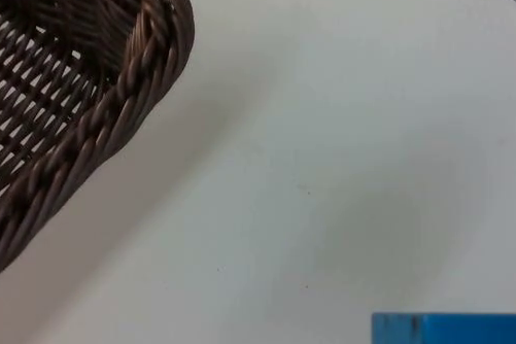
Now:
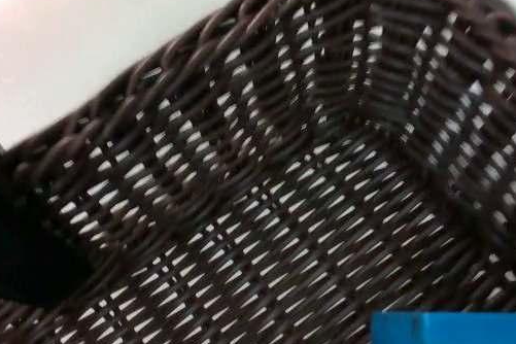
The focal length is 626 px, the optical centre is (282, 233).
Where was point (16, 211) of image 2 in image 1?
out of view
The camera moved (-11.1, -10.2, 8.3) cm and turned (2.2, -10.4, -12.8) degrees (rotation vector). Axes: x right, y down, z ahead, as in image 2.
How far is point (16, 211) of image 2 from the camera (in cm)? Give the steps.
Same point in image 1: out of view, so can't triangulate
Depth by eye ≈ 18.8 cm
